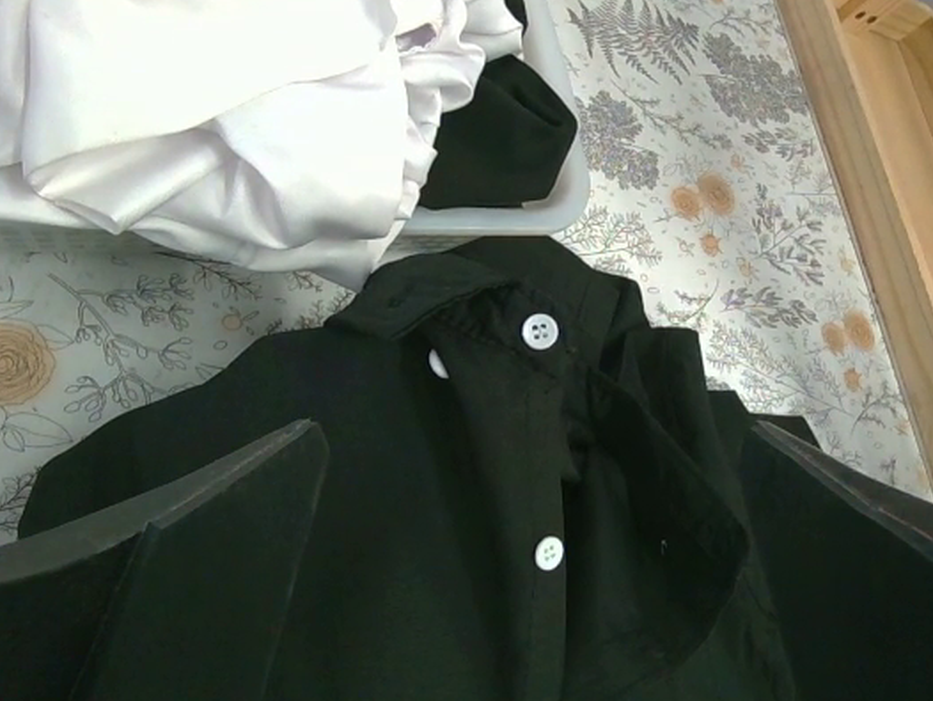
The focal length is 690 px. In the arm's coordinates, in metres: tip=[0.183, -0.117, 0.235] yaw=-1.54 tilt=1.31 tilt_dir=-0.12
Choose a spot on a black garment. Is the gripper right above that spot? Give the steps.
Black garment: at (439, 652)
Spot straight below the gripper: (385, 512)
Gap right in the image ≈ 0.027 m
Gap up in the image ≈ -0.044 m
Image right, in the arm's axes = (cos(yaw), sin(yaw)) = (cos(-1.54), sin(-1.54)) = (0.031, -1.000)
Image up, in the arm's axes = (-sin(yaw), cos(yaw)) = (1.000, 0.031)
Move = gap right * image right + gap up * image up = 0.027 * (0.031, -1.000) + (-0.044) * (1.000, 0.031) = (-0.043, -0.028) m
Goal = tip + move = (0.183, -0.117) + (-0.043, -0.028) = (0.140, -0.145) m
Length of the move = sqrt((-0.043)^2 + (-0.028)^2) = 0.051 m
Lined up (within 0.02 m)? 0.051 >= 0.02, so no
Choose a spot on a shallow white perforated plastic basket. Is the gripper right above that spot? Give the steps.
Shallow white perforated plastic basket: at (433, 231)
Spot straight below the gripper: (385, 512)
Gap right in the image ≈ 0.015 m
Gap up in the image ≈ 0.124 m
Image right, in the arm's axes = (cos(yaw), sin(yaw)) = (cos(-1.54), sin(-1.54)) = (0.031, -1.000)
Image up, in the arm's axes = (-sin(yaw), cos(yaw)) = (1.000, 0.031)
Move = gap right * image right + gap up * image up = 0.015 * (0.031, -1.000) + 0.124 * (1.000, 0.031) = (0.124, -0.011) m
Goal = tip + move = (0.183, -0.117) + (0.124, -0.011) = (0.307, -0.128) m
Length of the move = sqrt(0.124^2 + (-0.011)^2) = 0.124 m
Lined up (within 0.02 m)? 0.124 >= 0.02, so no
